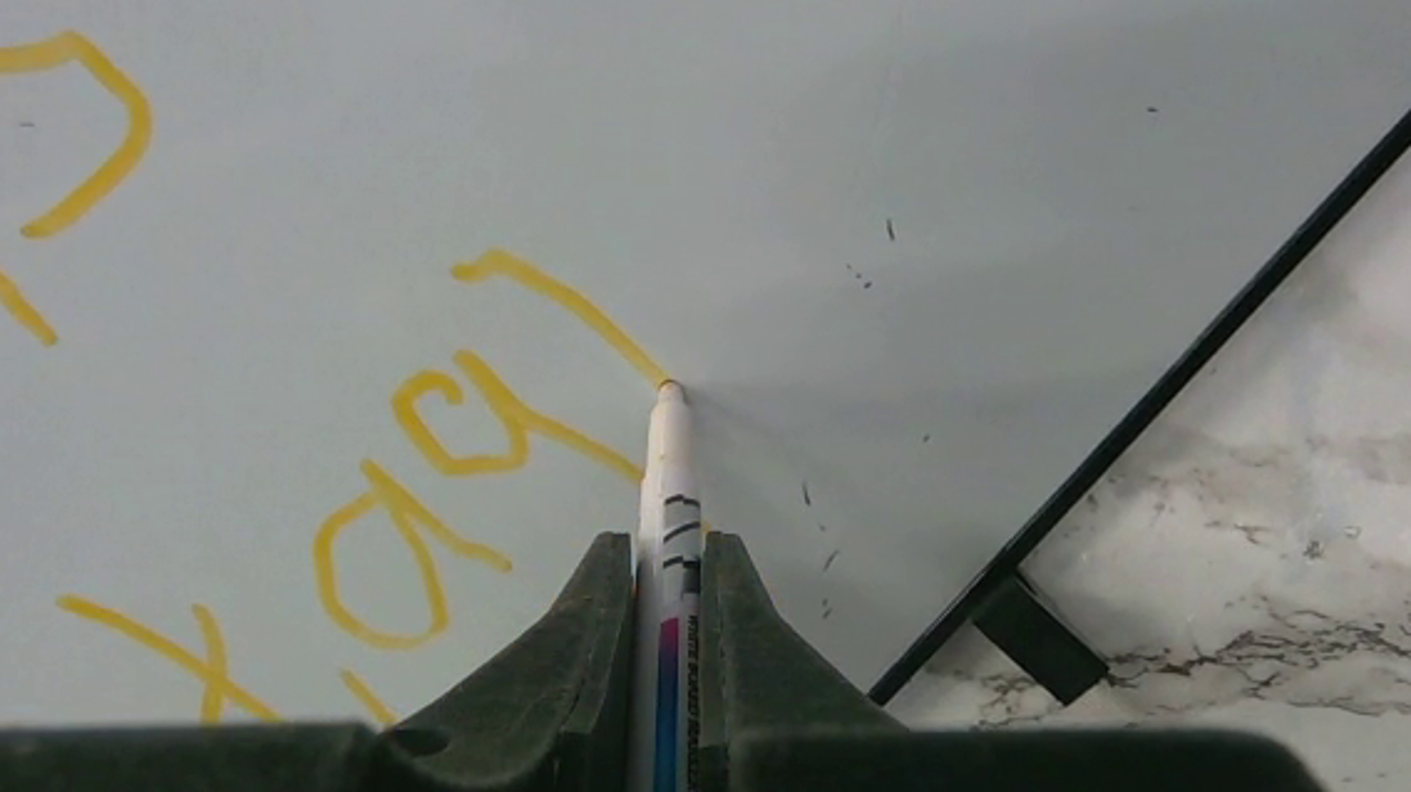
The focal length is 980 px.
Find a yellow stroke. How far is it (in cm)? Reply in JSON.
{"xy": [388, 492], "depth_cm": 18.6}
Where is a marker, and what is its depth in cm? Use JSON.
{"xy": [674, 584], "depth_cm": 13.0}
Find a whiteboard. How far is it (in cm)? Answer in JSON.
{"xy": [349, 157], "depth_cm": 16.0}
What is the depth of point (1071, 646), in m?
0.20
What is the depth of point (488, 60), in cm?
15.6
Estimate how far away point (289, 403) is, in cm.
17.6
